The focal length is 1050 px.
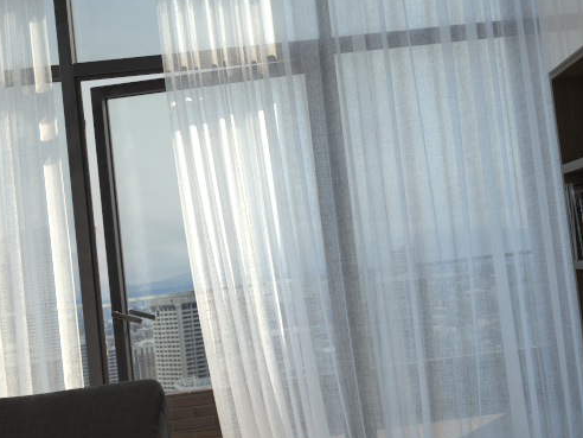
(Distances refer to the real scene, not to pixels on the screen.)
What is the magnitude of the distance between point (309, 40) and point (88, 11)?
1.10 m

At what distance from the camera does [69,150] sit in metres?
4.87

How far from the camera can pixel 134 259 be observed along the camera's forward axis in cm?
510

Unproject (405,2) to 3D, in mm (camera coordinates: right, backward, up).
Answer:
(520, -4738, 985)

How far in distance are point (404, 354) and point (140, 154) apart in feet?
5.23

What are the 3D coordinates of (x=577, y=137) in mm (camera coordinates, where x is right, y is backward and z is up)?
(1180, -4240, 336)

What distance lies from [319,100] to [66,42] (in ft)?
3.96

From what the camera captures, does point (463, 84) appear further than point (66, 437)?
Yes

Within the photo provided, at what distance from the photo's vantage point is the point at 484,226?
4617 millimetres

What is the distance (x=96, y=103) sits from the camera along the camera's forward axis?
16.7 feet

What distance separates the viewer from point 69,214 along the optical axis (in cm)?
494

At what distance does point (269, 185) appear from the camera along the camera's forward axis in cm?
468

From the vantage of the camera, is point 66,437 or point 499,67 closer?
point 66,437

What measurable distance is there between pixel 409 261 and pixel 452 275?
0.23 meters

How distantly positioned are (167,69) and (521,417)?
2178 millimetres

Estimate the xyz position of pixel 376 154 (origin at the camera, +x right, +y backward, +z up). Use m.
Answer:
(0.37, -4.58, 0.28)

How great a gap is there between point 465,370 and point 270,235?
1.06 m

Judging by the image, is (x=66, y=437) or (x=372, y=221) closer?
(x=66, y=437)

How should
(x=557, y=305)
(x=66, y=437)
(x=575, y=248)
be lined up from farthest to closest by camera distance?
(x=557, y=305)
(x=575, y=248)
(x=66, y=437)

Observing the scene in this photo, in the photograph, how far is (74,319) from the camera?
4614 millimetres

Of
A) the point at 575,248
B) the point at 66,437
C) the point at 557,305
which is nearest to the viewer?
the point at 66,437

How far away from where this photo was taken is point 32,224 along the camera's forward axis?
15.2 ft

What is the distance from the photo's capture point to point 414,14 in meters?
4.76
